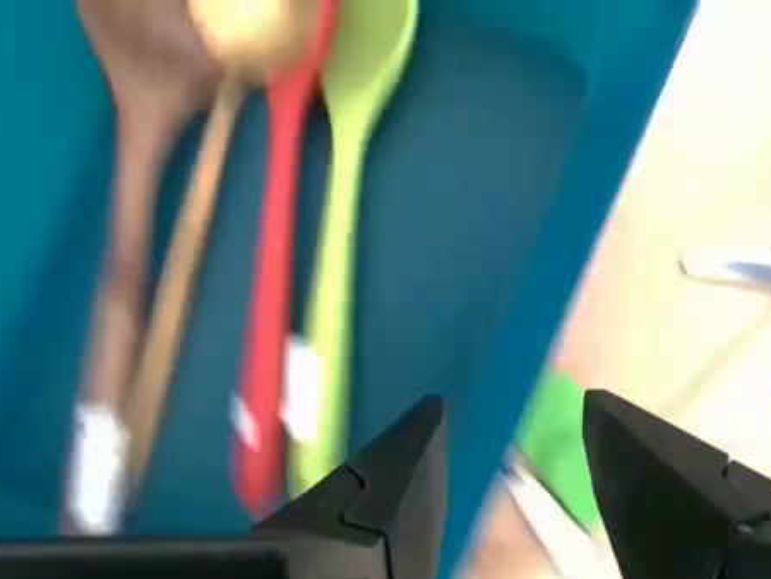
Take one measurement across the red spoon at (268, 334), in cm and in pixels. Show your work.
Real size ≈ 15.8 cm
Endpoints: (248, 508), (300, 61)
Size in the image = √((300 − 248)² + (508 − 61)²) = 450 px
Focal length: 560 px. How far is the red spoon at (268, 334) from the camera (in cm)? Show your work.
Distance from the camera = focal length × real size / size in the image = 560 × 15.8 / 450 = 19.7 cm
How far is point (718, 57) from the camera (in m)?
0.203
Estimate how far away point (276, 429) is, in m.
0.191
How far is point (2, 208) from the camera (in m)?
0.177
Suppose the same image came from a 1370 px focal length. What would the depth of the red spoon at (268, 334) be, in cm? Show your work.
Distance from the camera = focal length × real size / size in the image = 1370 × 15.8 / 450 = 48.1 cm
